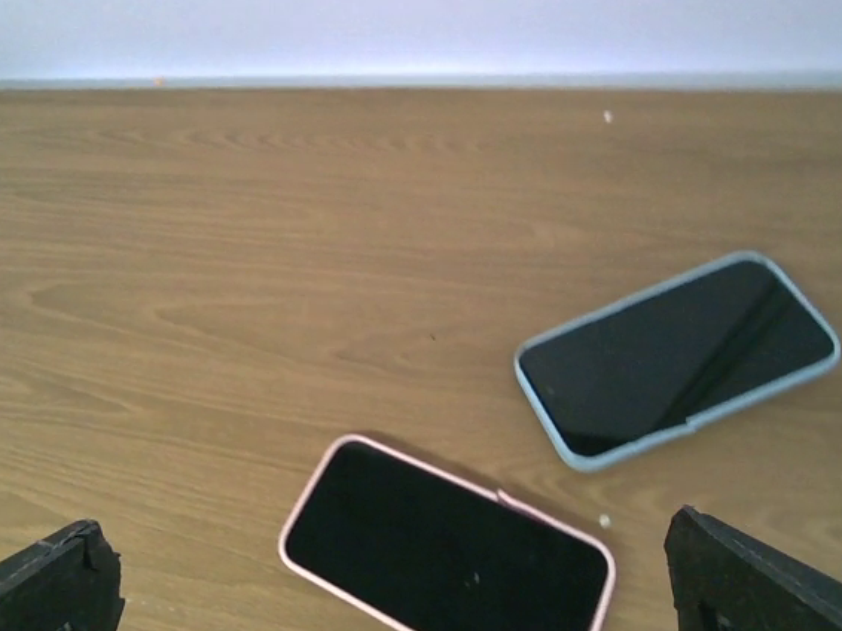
**In a straight line, is the phone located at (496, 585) more than 90mm from where the gripper's fingertips are?**
yes

**In this frame, does nudging the pink case located at (502, 497) right put more distance between it and the gripper?**
yes

